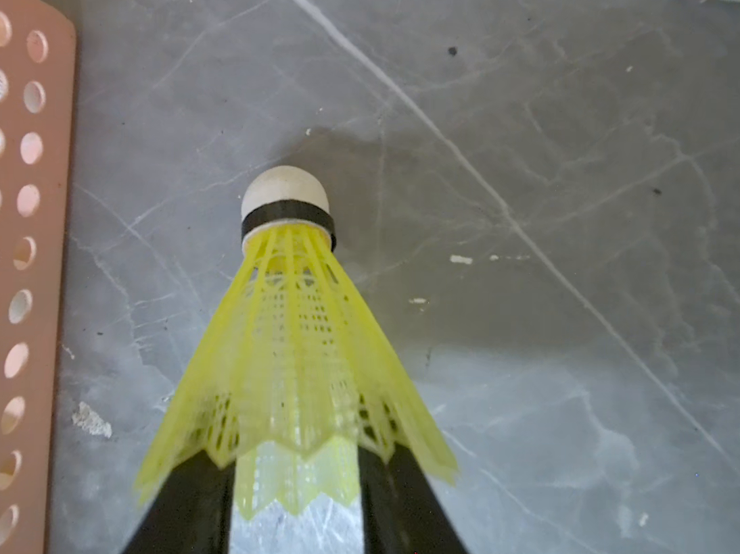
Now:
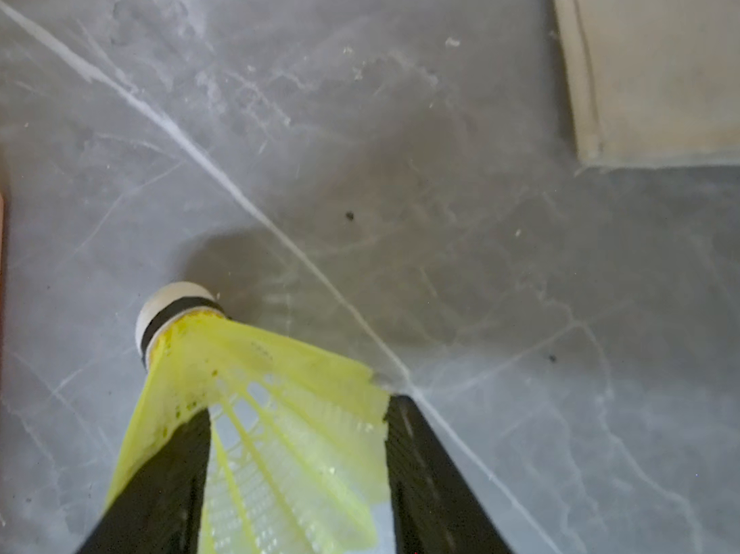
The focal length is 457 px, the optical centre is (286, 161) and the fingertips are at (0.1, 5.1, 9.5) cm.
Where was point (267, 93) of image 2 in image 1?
out of view
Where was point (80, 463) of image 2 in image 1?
[155, 297]
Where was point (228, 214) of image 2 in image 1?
[321, 50]
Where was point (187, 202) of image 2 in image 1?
[276, 37]
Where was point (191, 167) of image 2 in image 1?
[282, 1]
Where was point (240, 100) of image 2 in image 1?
out of view
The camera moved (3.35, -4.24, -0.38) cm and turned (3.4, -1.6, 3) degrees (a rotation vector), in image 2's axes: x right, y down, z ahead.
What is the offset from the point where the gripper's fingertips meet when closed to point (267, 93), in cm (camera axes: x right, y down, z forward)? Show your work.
In image 1: out of view, so can't triangulate
Depth ~ 15.5 cm
Right of the camera = (x - centre x) * depth / focal length = (267 - 286) * 15.5 / 457 = -0.6 cm
Down from the camera = (y - centre y) * depth / focal length = (93 - 161) * 15.5 / 457 = -2.3 cm
Offset = (right, down, depth) - fingertips = (-0.6, -2.3, 15.5) - (0.1, 5.1, 9.5) = (-0.7, -7.4, 6.0) cm
Would the fingertips close on that exact spot? no
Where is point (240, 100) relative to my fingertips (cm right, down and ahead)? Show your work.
In image 1: out of view, so can't triangulate
Depth ~ 15.7 cm
Right of the camera = (x - centre x) * depth / focal length = (240 - 286) * 15.7 / 457 = -1.6 cm
Down from the camera = (y - centre y) * depth / focal length = (100 - 161) * 15.7 / 457 = -2.1 cm
Offset = (right, down, depth) - fingertips = (-1.6, -2.1, 15.7) - (0.1, 5.1, 9.5) = (-1.7, -7.2, 6.2) cm
Would the fingertips close on that exact spot? no
